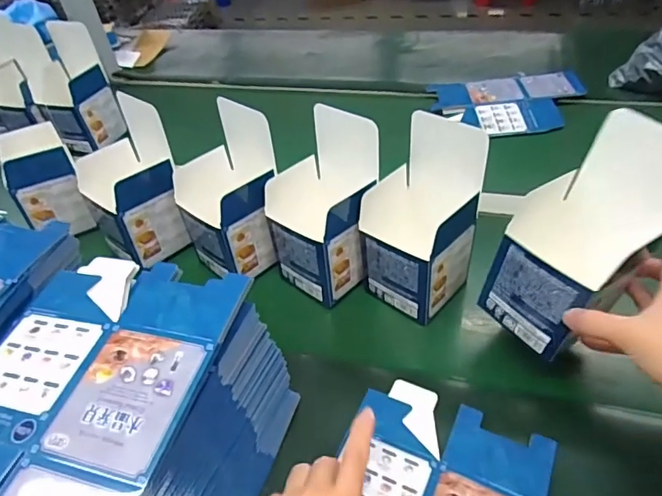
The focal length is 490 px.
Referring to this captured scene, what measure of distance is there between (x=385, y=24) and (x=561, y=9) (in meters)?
0.866

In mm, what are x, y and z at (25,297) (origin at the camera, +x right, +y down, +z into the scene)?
(-237, 39, 379)

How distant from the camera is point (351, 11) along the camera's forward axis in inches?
98.59

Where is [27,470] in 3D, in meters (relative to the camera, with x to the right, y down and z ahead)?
(-0.170, 0.124, 0.273)

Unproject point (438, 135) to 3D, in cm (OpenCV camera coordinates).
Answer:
(10.0, -10.5, 45.4)

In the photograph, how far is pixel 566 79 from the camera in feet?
2.558

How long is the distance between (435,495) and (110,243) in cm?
45.0

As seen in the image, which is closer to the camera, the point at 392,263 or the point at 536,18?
the point at 392,263

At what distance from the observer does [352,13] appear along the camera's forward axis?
249.3 cm

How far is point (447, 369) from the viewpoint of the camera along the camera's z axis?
55.8cm

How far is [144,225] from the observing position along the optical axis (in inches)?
21.75

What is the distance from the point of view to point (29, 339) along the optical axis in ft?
1.110

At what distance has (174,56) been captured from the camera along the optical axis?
1.031m

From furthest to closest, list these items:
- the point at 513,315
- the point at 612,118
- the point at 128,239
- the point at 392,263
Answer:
the point at 128,239 → the point at 392,263 → the point at 513,315 → the point at 612,118

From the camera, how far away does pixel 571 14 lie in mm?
2401

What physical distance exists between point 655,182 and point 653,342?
4.92 inches

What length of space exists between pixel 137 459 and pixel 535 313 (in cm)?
31.2

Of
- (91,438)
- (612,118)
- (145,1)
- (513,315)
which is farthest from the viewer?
(145,1)

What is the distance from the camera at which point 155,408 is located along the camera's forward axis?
0.939 ft

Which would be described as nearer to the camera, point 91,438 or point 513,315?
point 91,438

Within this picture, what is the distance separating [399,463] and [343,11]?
99.69 inches

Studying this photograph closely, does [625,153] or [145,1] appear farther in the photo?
[145,1]

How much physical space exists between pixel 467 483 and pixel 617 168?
10.70 inches
